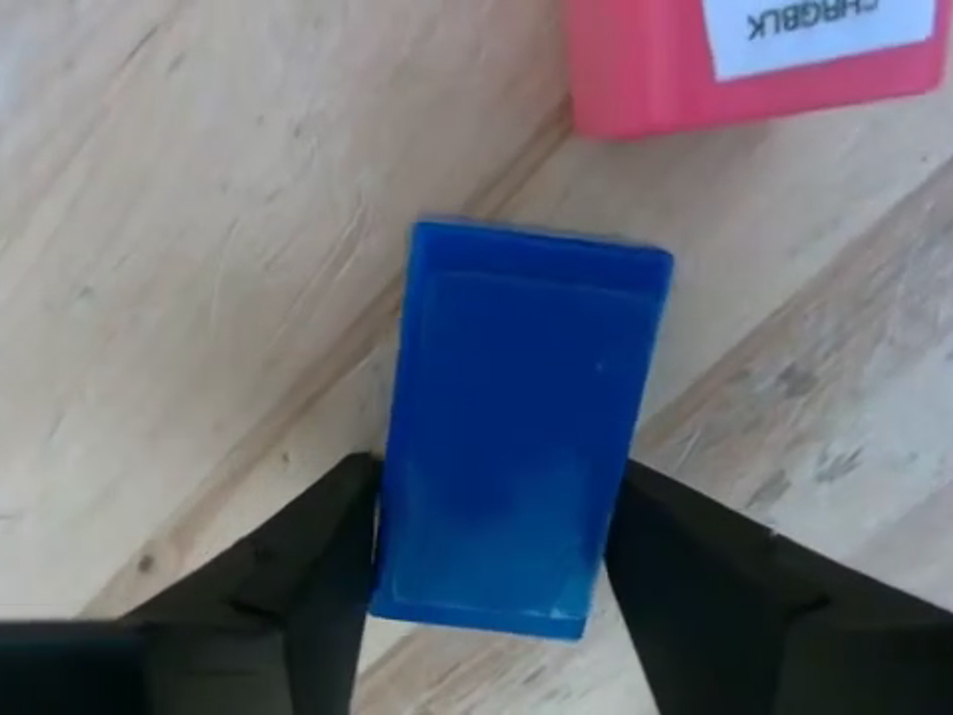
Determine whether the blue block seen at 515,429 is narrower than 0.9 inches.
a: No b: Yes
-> a
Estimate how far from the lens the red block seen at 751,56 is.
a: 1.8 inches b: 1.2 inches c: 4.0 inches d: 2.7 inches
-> d
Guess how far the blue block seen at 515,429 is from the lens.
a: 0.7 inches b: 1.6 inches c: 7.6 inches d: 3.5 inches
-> d
